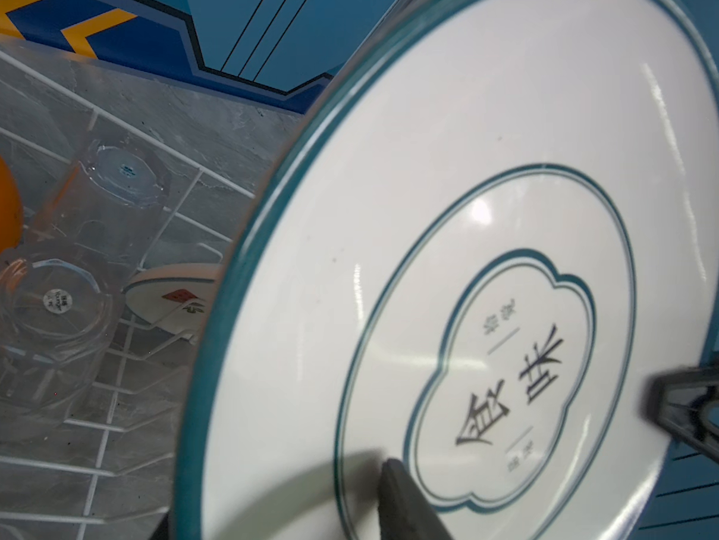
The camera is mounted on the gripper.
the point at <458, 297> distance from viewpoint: 0.098 m
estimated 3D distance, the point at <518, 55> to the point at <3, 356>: 0.225 m
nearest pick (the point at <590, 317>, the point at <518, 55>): The point at <518, 55>
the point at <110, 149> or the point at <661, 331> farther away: The point at <110, 149>
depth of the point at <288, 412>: 0.067 m
